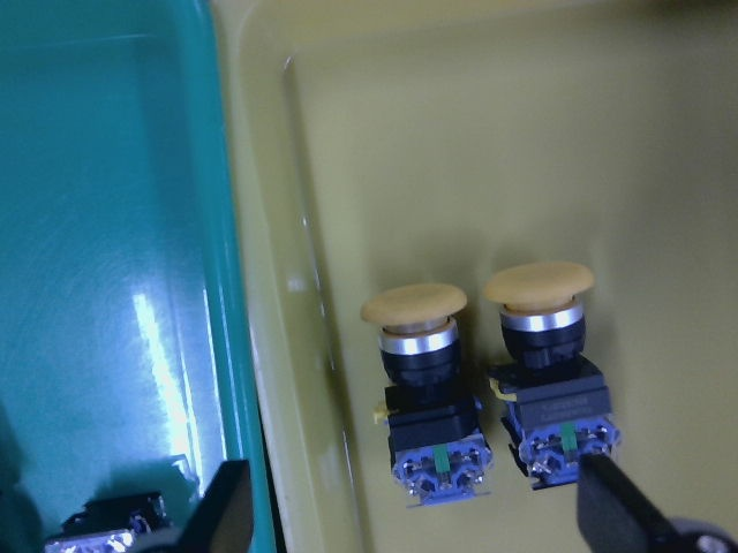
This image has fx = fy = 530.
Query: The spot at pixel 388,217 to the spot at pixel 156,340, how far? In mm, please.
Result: 113 millimeters.
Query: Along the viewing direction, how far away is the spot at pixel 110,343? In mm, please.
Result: 231 millimeters.
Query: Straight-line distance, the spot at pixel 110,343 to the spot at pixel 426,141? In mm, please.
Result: 161 millimeters.
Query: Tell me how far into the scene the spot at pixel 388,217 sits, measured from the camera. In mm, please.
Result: 227 millimeters.
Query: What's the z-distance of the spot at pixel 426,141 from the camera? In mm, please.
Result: 224 millimeters.
